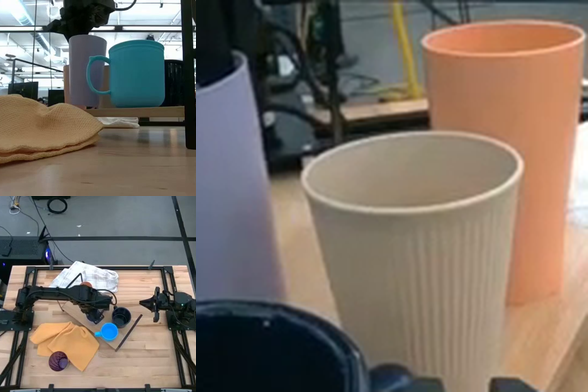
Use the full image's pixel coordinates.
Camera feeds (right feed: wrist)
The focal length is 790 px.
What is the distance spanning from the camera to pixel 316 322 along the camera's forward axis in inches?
9.04

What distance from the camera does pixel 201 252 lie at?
30.9 centimetres

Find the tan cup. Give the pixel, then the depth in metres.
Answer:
[413, 247], 0.266 metres

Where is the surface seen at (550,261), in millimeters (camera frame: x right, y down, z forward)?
(83, 35, 407)

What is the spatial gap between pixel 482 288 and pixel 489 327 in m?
0.022

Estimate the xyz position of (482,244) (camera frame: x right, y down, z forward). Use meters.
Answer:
(0.032, 0.018, 0.277)

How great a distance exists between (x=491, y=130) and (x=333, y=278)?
0.361 feet

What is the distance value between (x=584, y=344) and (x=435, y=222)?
0.210 metres

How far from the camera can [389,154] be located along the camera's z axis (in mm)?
324

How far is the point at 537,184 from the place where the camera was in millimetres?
373

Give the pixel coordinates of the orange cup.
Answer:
(537,110)

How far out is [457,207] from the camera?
26.3 centimetres

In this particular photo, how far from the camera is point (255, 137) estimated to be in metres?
0.321

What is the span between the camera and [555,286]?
42.2 centimetres

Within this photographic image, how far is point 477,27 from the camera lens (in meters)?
0.395
